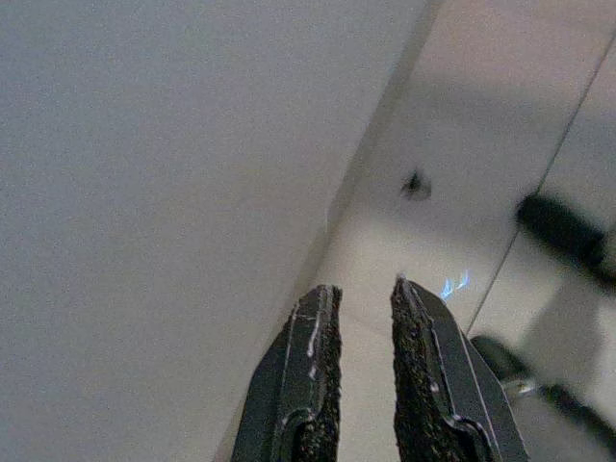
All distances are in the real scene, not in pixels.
The vector from the point at [464, 444] to the point at [477, 392] has a length of 0.9 centimetres.
From the lens, the point at [464, 444] is about 6.5 centimetres away.
The point at [437, 433] and the point at [246, 433] are 3.3 centimetres apart.
The actual distance between the point at [568, 130] and the point at [437, 320] is close to 69.1 centimetres.
Of the point at [568, 130] and the point at [477, 392], the camera is closer to the point at [477, 392].
